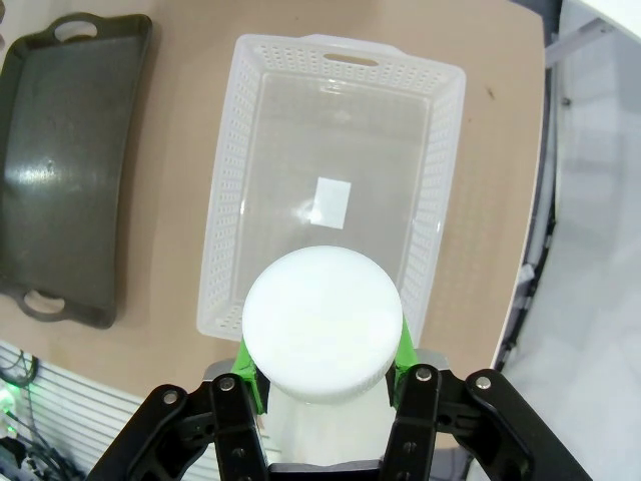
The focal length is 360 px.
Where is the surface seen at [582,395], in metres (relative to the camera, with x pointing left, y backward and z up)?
(-0.793, -0.843, -0.444)

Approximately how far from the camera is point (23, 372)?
0.596 meters

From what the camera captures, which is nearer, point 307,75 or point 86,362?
point 307,75

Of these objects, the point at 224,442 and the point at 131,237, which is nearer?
the point at 224,442

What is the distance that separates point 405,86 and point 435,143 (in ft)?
0.232

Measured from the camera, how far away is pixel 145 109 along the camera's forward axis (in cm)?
37.6

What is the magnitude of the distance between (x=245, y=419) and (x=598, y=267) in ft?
3.949

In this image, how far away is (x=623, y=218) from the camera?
2.678ft

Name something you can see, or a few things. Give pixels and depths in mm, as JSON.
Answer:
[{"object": "small white label", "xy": [331, 200], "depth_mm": 387}]

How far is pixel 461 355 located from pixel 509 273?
0.115 m

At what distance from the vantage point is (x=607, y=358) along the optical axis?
78.5 cm

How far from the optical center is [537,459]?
6.9 centimetres

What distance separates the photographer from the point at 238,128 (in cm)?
33.8

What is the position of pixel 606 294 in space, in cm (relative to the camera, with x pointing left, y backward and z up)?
(-85.3, -85.0, -13.4)

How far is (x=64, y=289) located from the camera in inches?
16.15

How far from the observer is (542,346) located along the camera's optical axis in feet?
3.647

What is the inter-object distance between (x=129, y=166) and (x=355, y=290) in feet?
1.246
